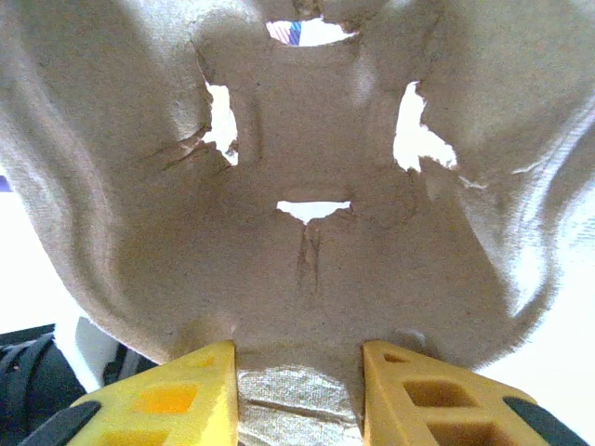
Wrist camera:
> Distance of the spot at x=509, y=186 from the lens?
6.7 cm.
> Camera distance of the spot at x=217, y=276?
9.2 cm.
> What's the range from the camera to the spot at x=332, y=57?
8.4 cm.
> Is the spot at x=219, y=158 more in the foreground than the spot at x=539, y=83?
No.
> Where along the depth axis is the spot at x=420, y=371, counting from the camera?
7.2 cm.
